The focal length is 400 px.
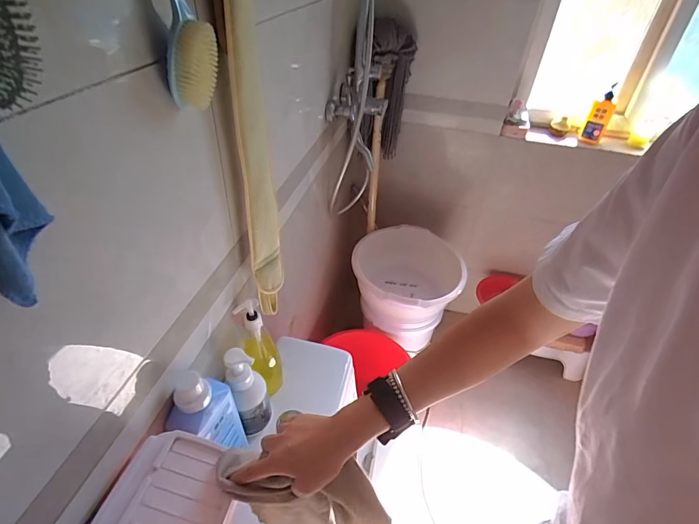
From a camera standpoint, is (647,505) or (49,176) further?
(49,176)

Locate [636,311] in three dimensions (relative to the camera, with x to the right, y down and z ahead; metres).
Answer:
(0.174, 0.030, 0.240)

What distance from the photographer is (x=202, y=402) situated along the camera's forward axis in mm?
553

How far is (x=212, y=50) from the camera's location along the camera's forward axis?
436mm

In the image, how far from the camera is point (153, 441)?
1.606ft

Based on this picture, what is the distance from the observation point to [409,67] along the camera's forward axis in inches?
52.10

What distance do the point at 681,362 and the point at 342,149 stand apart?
3.967 ft

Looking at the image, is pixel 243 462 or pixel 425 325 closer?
pixel 243 462

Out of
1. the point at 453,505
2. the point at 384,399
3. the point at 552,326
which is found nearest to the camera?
the point at 552,326

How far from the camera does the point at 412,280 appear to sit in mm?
1528

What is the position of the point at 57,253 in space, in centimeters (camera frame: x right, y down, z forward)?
(-36.6, -1.0, 49.6)

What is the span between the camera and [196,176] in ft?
1.714

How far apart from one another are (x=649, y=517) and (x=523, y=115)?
58.35 inches

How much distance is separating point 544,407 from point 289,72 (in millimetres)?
1470

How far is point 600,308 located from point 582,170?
1.351 m

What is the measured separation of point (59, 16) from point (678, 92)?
177.6 centimetres

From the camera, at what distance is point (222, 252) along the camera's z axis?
631 millimetres

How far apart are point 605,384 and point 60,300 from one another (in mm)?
621

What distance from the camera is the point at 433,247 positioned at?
62.42 inches

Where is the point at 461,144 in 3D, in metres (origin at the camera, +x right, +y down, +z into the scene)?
(0.418, -0.438, 1.473)

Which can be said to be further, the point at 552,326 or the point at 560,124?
the point at 560,124

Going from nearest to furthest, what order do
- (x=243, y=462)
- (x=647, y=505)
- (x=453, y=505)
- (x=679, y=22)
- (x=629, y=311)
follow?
(x=647, y=505) < (x=629, y=311) < (x=243, y=462) < (x=453, y=505) < (x=679, y=22)

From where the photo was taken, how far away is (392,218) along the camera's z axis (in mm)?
1566
